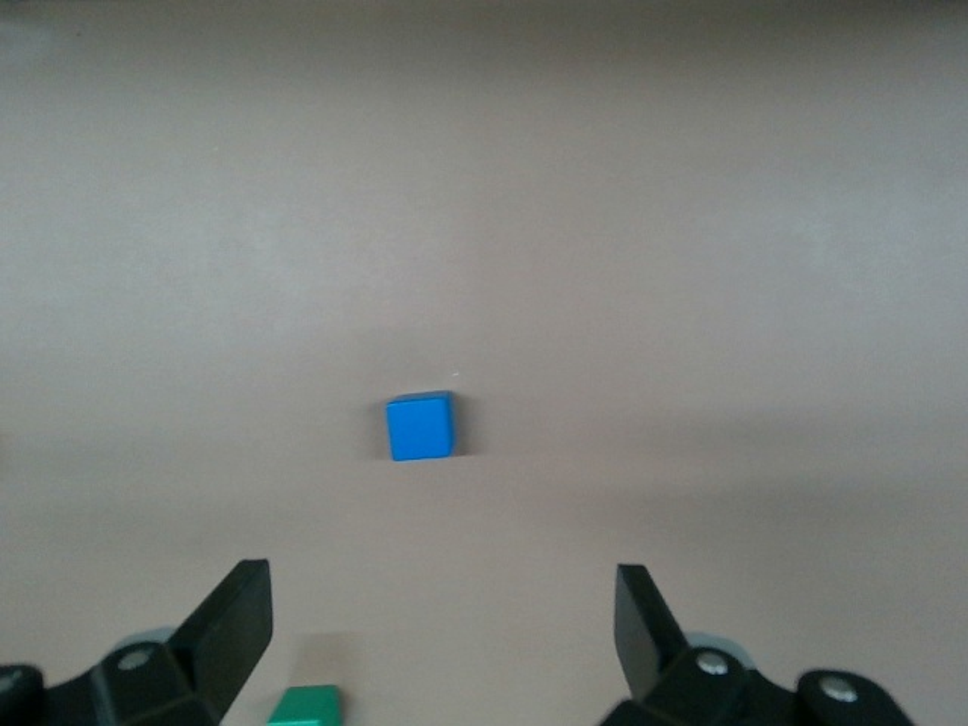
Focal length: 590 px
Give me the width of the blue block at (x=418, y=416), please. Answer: Maybe 5.5 cm.
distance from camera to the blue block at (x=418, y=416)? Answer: The camera is 48.2 cm from the blue block at (x=418, y=416).
